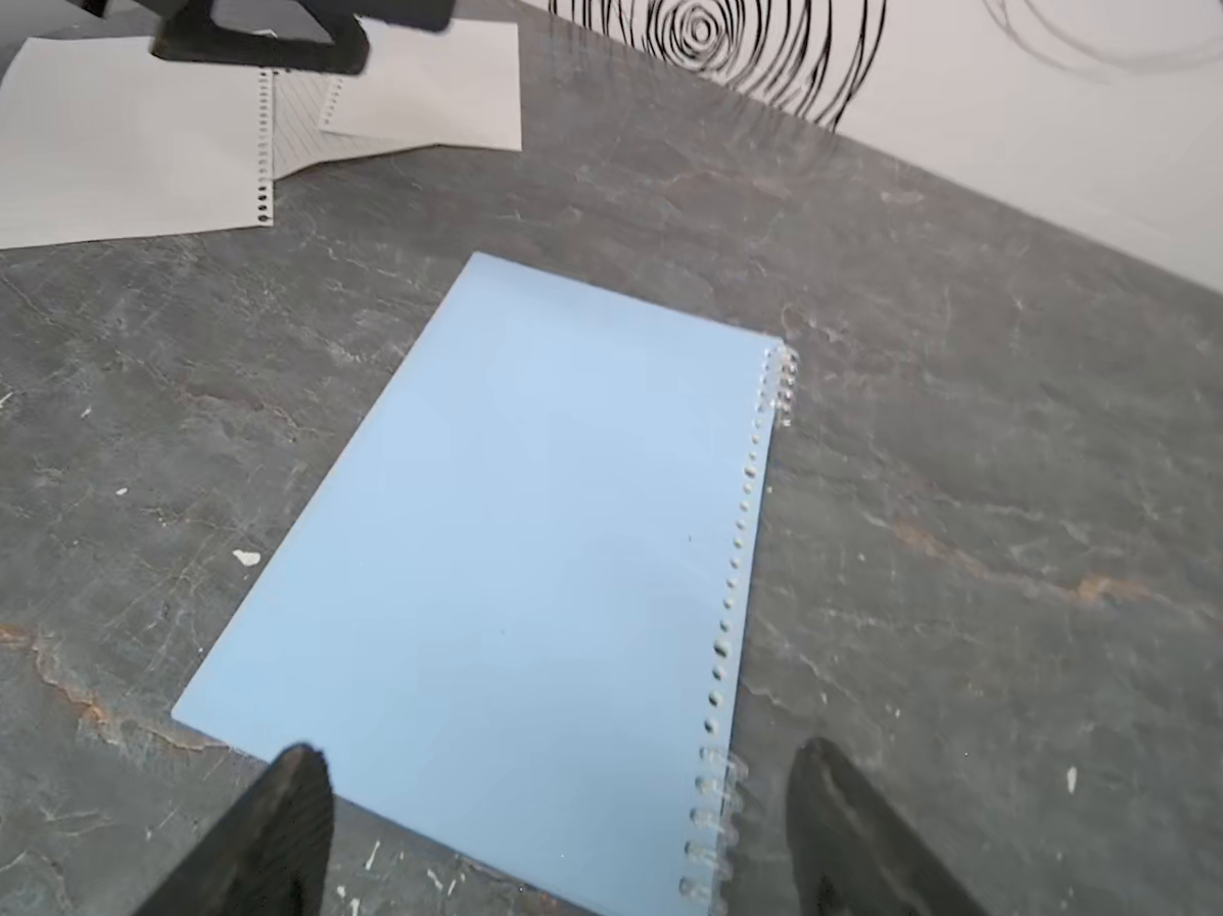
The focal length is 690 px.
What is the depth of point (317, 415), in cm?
32.5
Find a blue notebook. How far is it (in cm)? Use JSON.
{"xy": [488, 625], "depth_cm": 26.7}
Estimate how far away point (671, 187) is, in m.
0.482
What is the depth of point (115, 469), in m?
0.297
